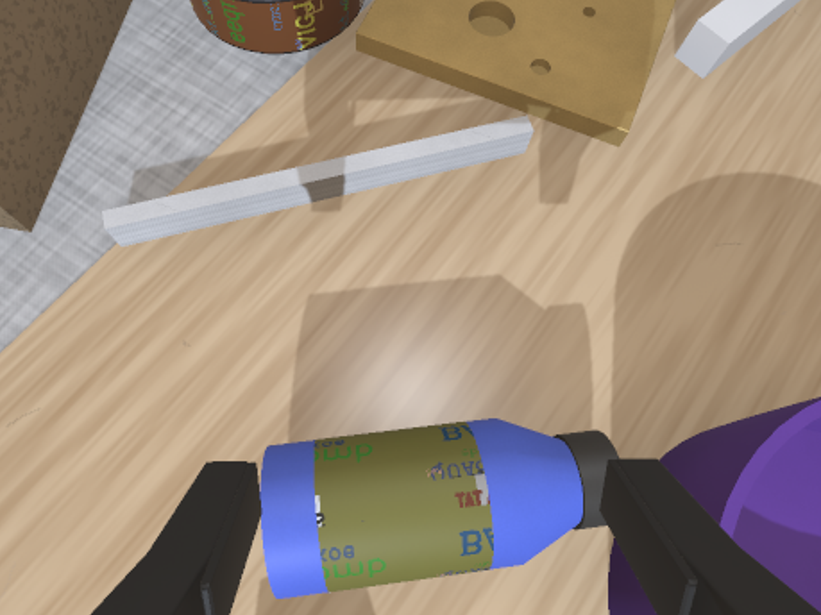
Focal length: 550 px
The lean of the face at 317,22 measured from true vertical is 0°.
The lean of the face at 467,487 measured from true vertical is 86°.
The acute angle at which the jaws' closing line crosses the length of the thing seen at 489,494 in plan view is 7°.
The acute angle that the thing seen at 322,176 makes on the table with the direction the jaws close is 16°.
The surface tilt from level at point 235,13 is 90°.
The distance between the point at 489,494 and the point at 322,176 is 13.9 centimetres.
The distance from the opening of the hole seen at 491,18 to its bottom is 0.8 centimetres.
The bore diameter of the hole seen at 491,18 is 2.2 centimetres.
